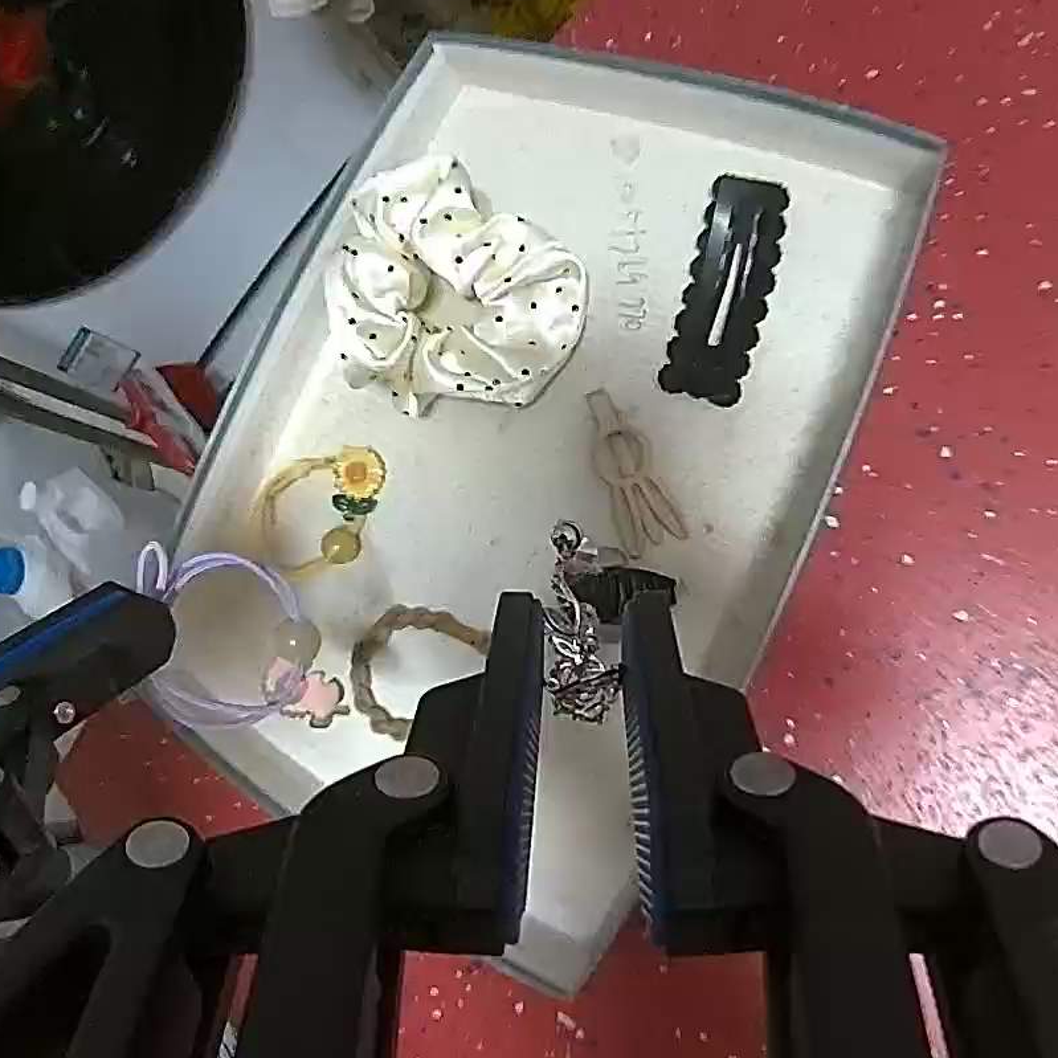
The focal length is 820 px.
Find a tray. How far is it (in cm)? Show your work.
Location: (600, 148)
Edges: (465, 620), (667, 70)
Apparent size = √((667 - 465)² + (620 - 70)²) = 586 px
Real size ≈ 20.8 cm
Depth = focal length · real size / apparent size = 820 · 20.8 / 586 = 29.1 cm
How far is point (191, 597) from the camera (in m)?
0.314
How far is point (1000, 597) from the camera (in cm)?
22.6
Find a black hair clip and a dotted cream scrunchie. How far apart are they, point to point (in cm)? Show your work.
Black hair clip: at (747, 215), depth ≈ 27.1 cm
Dotted cream scrunchie: at (446, 298), depth ≈ 29.9 cm
Difference across the image ≈ 10.9 cm
Depth difference = 29.9 - 27.1 = 2.8 cm
Straight-line distance = √(difference across the image² + depth difference²) = √(10.9² + 2.8²) = 11.3 cm
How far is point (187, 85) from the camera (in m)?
0.789
